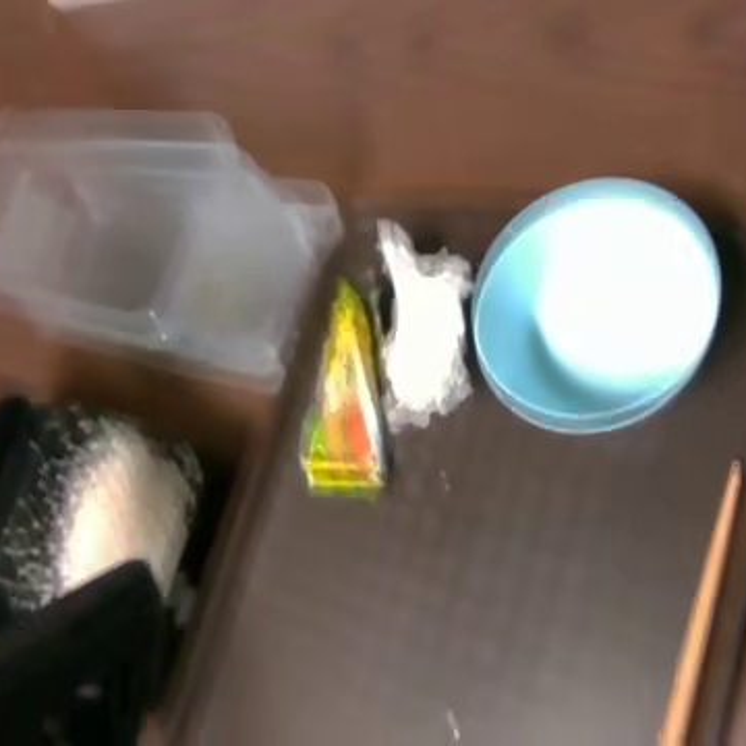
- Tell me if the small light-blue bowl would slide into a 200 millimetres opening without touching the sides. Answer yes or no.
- Yes.
